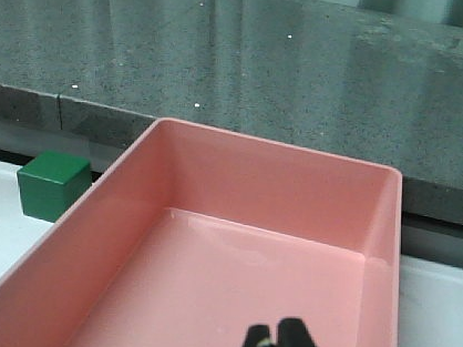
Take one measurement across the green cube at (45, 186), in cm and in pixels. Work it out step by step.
True size: about 7.1 cm
Endpoints: (23, 209), (76, 156)
Size in the image = sqrt((76 - 23)^2 + (209 - 156)^2) = 75 px
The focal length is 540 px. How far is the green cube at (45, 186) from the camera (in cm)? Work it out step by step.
Distance = focal length * true size / size in the image = 540 * 7.1 / 75 = 51.1 cm
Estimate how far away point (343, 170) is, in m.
0.506
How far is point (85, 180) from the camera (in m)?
0.551
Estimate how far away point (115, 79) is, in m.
0.611
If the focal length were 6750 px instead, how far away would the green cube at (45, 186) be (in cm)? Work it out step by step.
Distance = focal length * true size / size in the image = 6750 * 7.1 / 75 = 639.0 cm
